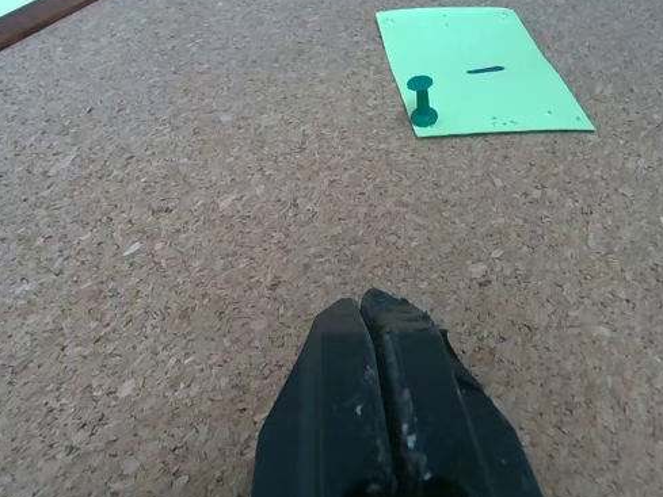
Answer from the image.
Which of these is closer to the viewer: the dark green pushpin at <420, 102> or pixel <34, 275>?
pixel <34, 275>
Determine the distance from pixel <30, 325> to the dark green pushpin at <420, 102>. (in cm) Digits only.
11
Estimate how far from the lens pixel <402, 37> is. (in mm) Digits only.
188
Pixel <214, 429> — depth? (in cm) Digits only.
9
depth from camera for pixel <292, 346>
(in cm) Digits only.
10
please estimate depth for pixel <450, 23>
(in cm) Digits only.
20
